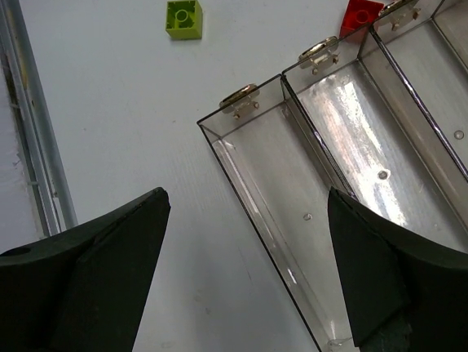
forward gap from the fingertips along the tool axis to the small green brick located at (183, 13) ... 239 mm
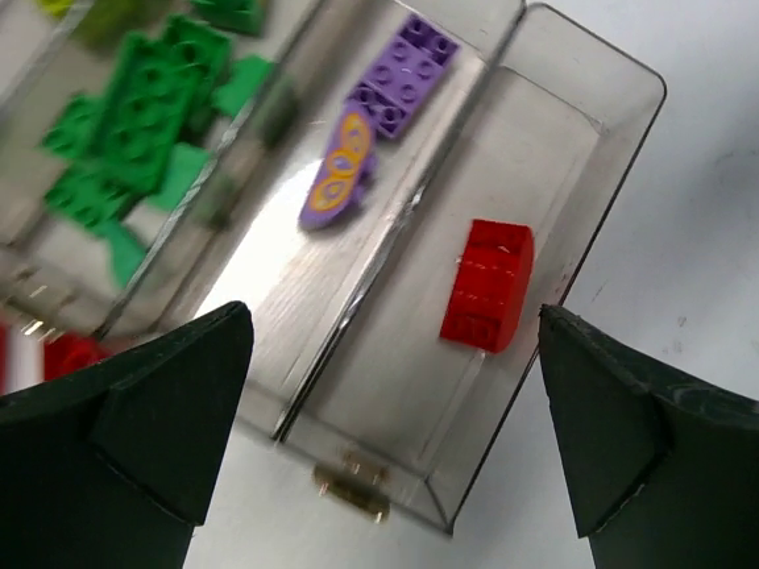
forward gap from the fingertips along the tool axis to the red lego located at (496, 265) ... 84 mm
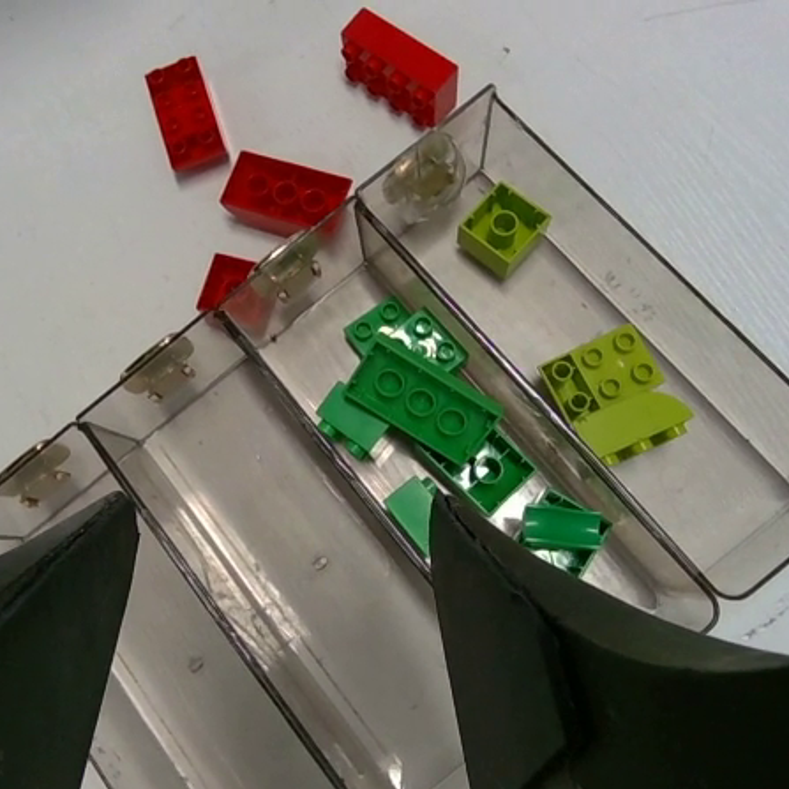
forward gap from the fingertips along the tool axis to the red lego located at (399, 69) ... 286 mm
